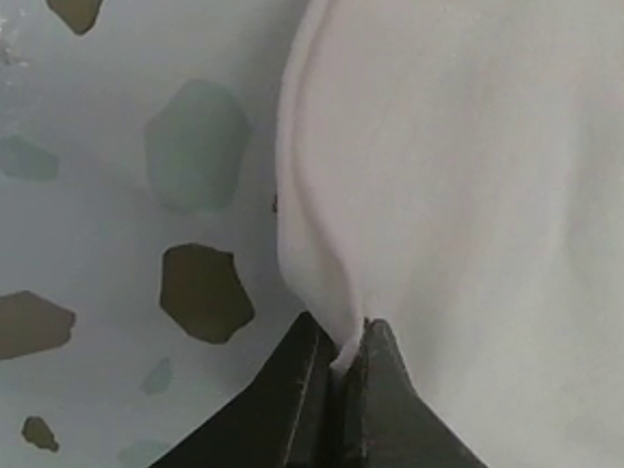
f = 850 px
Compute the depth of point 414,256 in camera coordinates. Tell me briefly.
Around 160 mm.

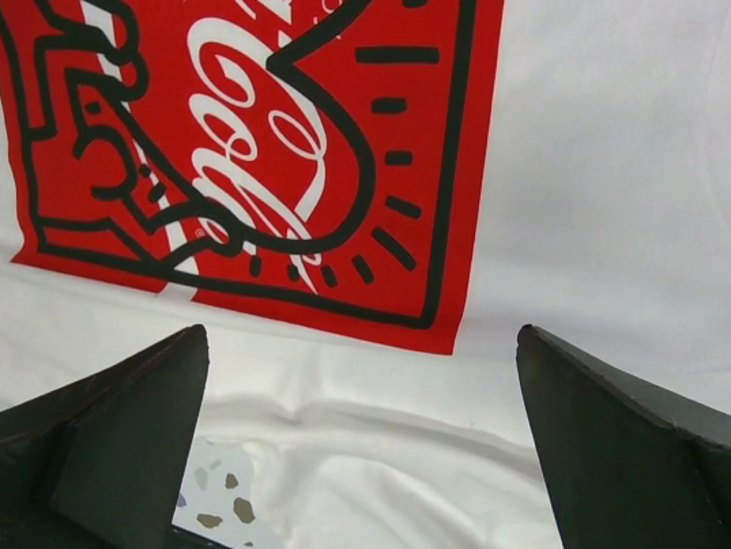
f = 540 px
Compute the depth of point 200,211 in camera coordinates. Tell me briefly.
Around 266 mm.

